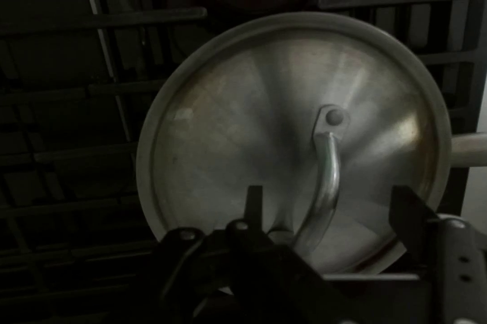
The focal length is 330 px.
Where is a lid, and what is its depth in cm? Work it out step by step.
Position in the image: (296, 62)
Edge pixels: (151, 107), (448, 167)
Size in pixels = sqrt((448 - 151)**2 + (167 - 107)**2) = 303 px
Physical size ~ 17.5 cm
Distance from the camera = focal length * physical size / size in pixels = 330 * 17.5 / 303 = 19.1 cm
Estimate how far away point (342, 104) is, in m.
0.183
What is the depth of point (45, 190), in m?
0.312
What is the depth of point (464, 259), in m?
0.094
